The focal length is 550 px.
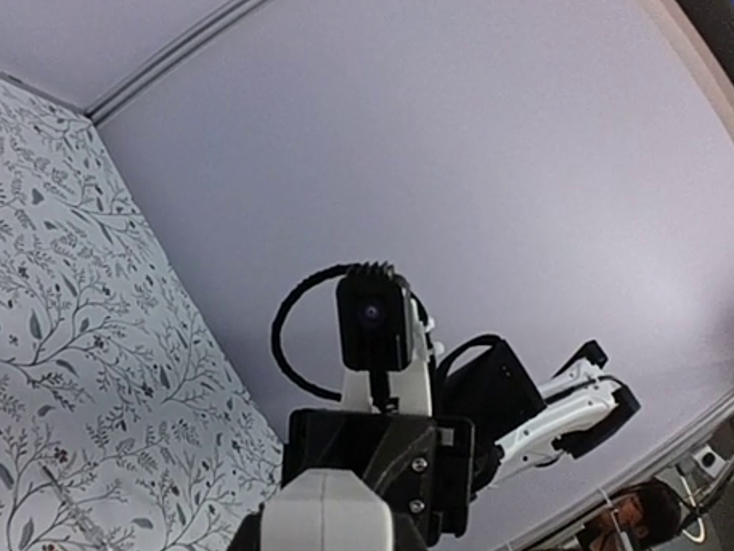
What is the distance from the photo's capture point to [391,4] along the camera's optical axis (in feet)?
2.758

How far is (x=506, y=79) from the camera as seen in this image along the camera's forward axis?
830 mm

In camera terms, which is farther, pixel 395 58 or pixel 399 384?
pixel 395 58

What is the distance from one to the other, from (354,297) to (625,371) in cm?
70.5

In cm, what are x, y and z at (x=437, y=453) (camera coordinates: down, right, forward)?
(9.5, 3.9, 28.2)

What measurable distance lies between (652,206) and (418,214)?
0.393 meters

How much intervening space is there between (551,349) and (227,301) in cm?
51.7

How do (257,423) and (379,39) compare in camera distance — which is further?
(379,39)

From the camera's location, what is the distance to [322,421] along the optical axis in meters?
0.264

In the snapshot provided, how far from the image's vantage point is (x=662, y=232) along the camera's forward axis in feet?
2.677

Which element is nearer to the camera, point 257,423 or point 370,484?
point 370,484

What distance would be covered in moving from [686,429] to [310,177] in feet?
2.504

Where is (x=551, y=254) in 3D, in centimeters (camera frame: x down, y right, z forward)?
(-3.1, 29.0, 82.8)

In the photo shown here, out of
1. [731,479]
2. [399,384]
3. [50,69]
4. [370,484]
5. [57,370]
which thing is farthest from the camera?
[731,479]

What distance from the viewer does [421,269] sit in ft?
2.746

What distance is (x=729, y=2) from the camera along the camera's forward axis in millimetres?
1949

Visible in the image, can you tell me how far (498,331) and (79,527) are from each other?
65.5 centimetres

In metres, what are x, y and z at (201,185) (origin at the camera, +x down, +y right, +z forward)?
(-0.146, -0.268, 0.853)

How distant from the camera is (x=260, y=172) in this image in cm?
85.0

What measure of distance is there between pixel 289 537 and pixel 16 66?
0.787 meters

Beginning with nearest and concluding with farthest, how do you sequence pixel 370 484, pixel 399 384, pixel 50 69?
pixel 370 484 < pixel 399 384 < pixel 50 69

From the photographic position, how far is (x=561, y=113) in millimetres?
825

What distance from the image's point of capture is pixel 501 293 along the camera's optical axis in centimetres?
83.2
